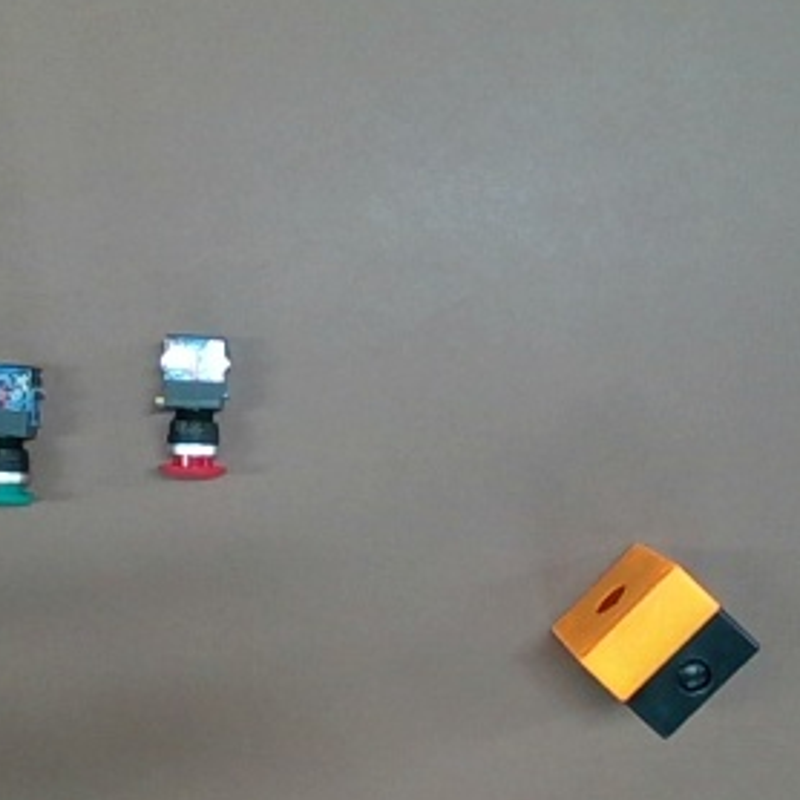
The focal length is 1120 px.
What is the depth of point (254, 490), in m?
0.65
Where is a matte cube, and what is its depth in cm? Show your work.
Location: (643, 631)
Endpoints: (597, 582), (709, 693)
Size in the image = sqrt((709 - 597)^2 + (693 - 582)^2) = 158 px
Physical size ≈ 8.8 cm
Depth = focal length * physical size / size in the image = 1120 * 8.8 / 158 = 62.4 cm
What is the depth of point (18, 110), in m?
0.62
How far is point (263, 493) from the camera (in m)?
0.65
